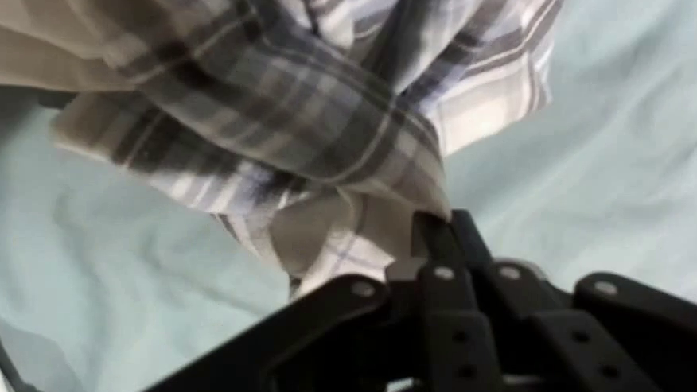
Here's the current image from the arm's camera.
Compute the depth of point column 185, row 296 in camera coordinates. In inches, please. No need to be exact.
11 inches.
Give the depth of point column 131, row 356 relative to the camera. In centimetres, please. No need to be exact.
29 centimetres.
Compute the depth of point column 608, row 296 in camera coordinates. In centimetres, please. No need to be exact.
12 centimetres.
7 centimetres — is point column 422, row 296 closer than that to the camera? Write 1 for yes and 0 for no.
0
